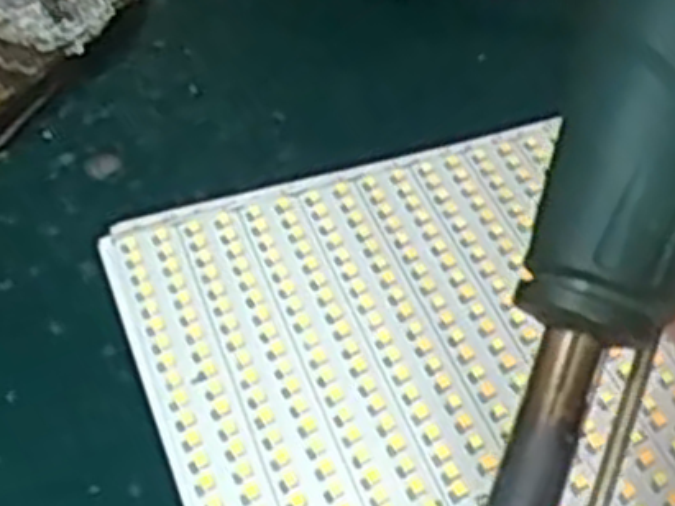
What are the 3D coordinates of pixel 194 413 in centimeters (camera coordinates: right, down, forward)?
(-3.5, 3.9, 30.2)

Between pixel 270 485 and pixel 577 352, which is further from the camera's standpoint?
pixel 270 485

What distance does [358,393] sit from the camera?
30.4 cm

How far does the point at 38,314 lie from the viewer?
36.3 centimetres

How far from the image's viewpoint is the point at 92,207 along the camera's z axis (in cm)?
39.6

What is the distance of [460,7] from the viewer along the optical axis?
0.469 m

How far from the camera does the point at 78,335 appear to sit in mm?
358

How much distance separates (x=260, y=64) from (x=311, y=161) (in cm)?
5.7

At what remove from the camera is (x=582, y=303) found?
20.8cm

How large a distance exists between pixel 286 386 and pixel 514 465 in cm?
10.2

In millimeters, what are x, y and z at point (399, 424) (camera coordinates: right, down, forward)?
(16, 42, 297)

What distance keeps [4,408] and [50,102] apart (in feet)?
0.432

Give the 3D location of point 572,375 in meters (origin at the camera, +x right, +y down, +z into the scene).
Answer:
(0.042, 0.022, 0.212)

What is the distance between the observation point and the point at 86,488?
1.050 ft

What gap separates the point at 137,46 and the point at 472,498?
9.68 inches

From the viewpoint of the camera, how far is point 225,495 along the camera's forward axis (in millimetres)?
285

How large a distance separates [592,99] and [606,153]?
0.013 m

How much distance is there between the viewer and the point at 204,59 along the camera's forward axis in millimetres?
450

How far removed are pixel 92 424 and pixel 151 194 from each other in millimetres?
95
